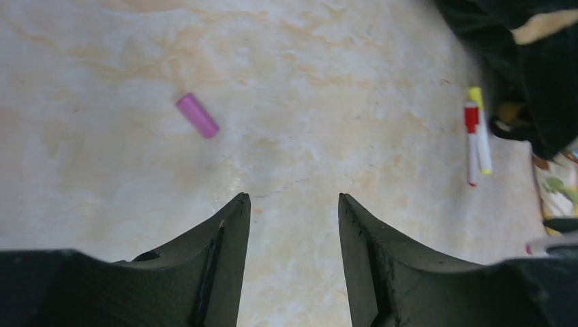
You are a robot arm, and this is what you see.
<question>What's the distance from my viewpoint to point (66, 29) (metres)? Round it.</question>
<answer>It's 0.15 metres away.</answer>
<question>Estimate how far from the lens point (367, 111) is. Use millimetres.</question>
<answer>Its depth is about 279 millimetres.</answer>
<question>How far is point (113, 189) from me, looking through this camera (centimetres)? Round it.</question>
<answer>Looks like 17 centimetres.</answer>
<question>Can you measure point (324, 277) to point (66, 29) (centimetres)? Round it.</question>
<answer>About 26 centimetres, straight-line.</answer>
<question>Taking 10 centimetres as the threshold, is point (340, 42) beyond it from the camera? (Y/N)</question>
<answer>Y</answer>
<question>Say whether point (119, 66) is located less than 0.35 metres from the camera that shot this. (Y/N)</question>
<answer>Y</answer>
